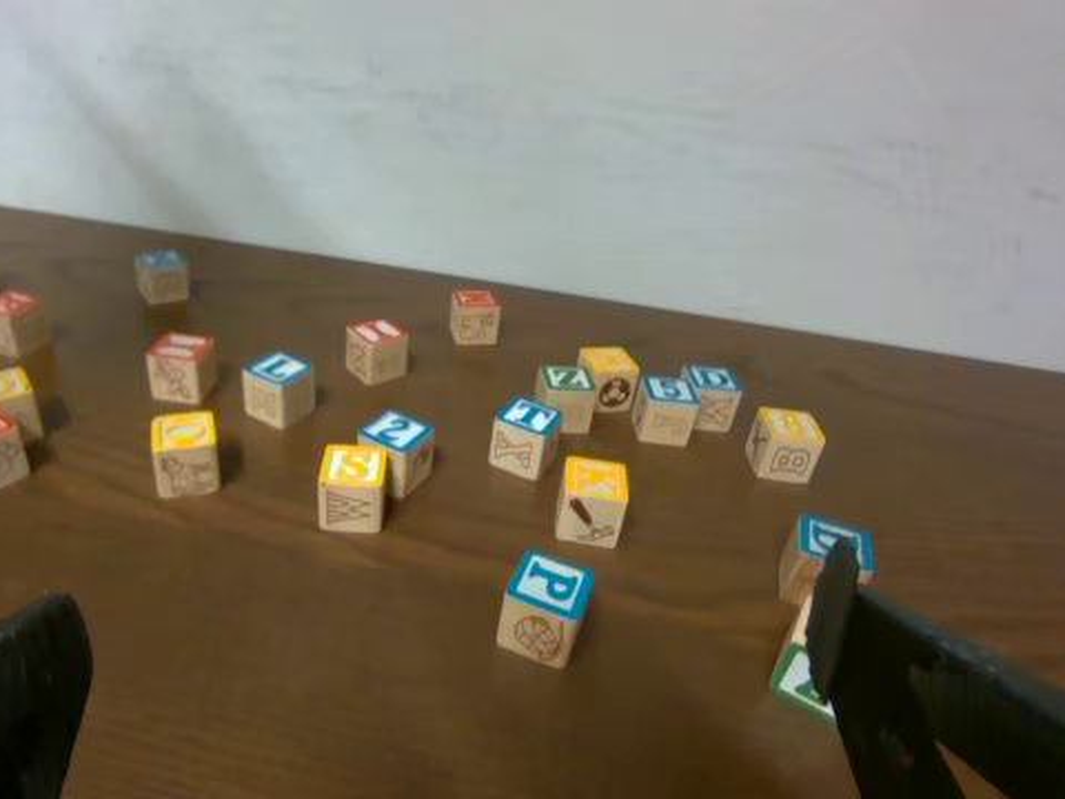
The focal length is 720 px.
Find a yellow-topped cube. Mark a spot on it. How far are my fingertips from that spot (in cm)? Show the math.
Where the fingertips would meet: at (444, 661), depth ≈ 9.5 cm
Yellow-topped cube: at (593, 502), depth ≈ 34.1 cm
Ahead = object depth - fingertip depth = 34.1 - 9.5 = 24.6 cm
Right of the fingertips ≈ 7.0 cm
Down from the fingertips ≈ 1.5 cm
Total distance = √(ahead² + right² + down²) = √(24.6² + 7.0² + 1.5²) = 25.6 cm
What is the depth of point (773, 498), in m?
0.402
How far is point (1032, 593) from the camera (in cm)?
35.6
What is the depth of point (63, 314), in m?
0.512
